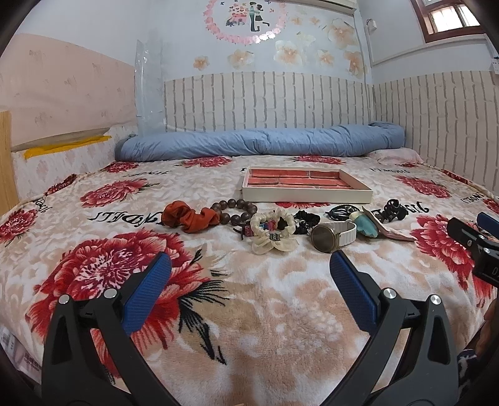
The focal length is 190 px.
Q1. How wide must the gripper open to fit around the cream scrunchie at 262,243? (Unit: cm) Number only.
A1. 6

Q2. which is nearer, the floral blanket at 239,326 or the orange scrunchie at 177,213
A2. floral blanket

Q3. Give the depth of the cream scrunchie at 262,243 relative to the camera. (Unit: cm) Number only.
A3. 25

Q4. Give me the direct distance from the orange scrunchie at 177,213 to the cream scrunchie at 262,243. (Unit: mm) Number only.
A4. 144

